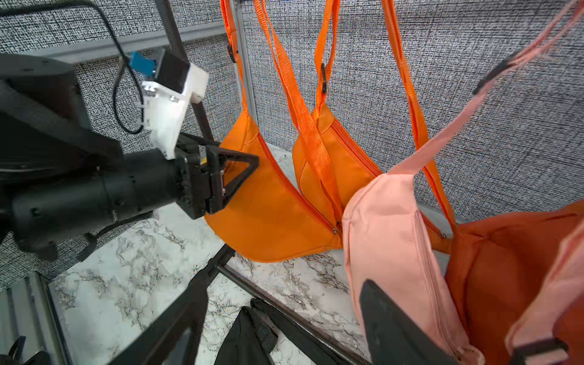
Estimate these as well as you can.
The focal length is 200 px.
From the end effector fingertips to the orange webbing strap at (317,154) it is 193 mm.
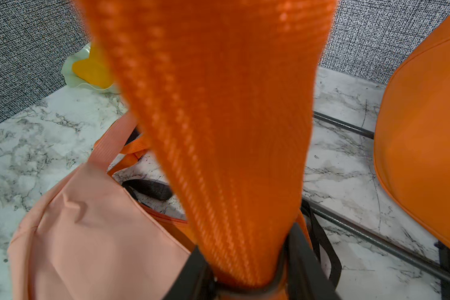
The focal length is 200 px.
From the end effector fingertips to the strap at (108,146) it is 356 mm.
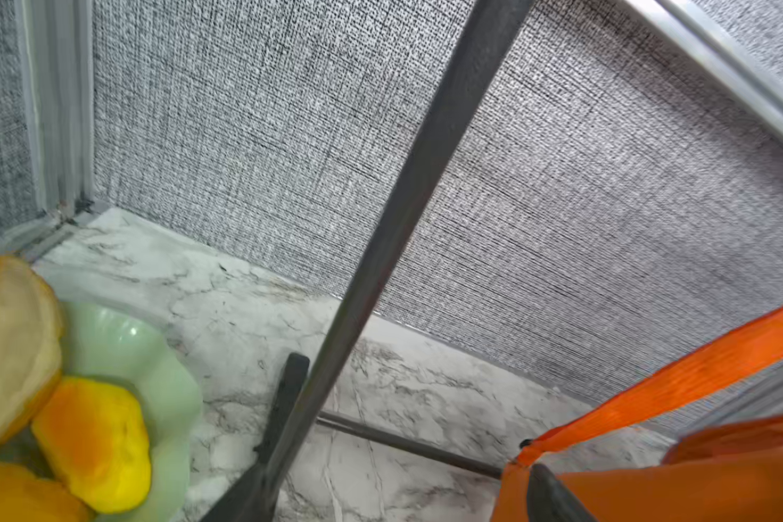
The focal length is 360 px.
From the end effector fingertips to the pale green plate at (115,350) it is 309 mm.
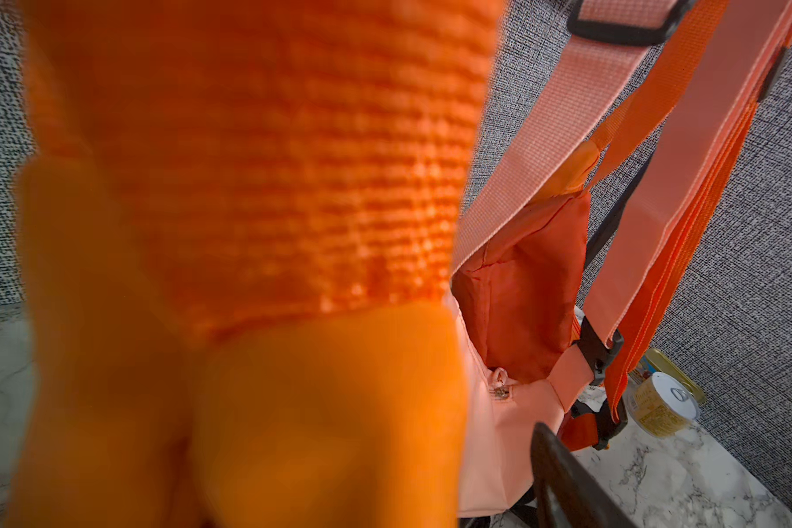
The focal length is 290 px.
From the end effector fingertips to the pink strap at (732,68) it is 222 mm.
